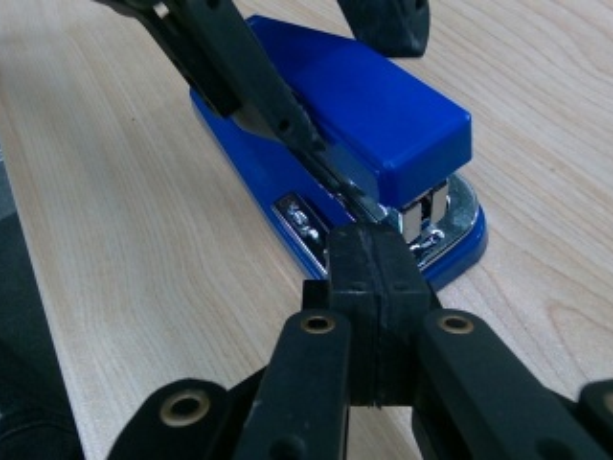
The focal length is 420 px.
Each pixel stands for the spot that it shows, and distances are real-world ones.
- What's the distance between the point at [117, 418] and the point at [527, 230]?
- Around 0.139 meters.
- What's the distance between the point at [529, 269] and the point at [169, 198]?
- Around 0.131 meters.
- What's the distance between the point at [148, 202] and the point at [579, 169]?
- Around 0.159 meters.
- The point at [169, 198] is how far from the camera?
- It's 0.165 meters away.
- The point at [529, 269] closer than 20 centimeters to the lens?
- Yes
